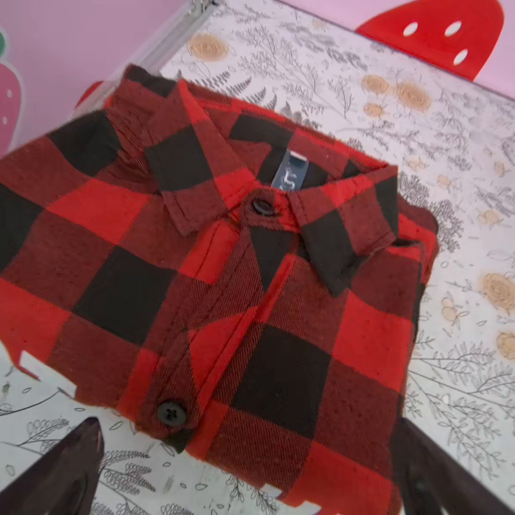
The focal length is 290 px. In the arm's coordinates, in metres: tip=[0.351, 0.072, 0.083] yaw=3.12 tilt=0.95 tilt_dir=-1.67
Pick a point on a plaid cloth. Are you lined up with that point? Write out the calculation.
Plaid cloth: at (107, 249)
Spot straight below the gripper: (238, 432)
Offset right in the image: about -0.066 m
Offset up in the image: about 0.074 m
Image right, in the arm's axes = (cos(yaw), sin(yaw)) = (cos(3.12), sin(3.12)) = (-1.000, 0.022)
Image up, in the arm's axes = (-sin(yaw), cos(yaw)) = (-0.022, -1.000)
Move = offset right * image right + offset up * image up = -0.066 * (-1.000, 0.022) + 0.074 * (-0.022, -1.000) = (0.064, -0.075) m
Target = tip + move = (0.351, 0.072) + (0.064, -0.075) = (0.415, -0.003) m
Length of the move = sqrt(0.064^2 + (-0.075)^2) = 0.099 m
Lined up (within 0.02 m)? 0.099 >= 0.02, so no
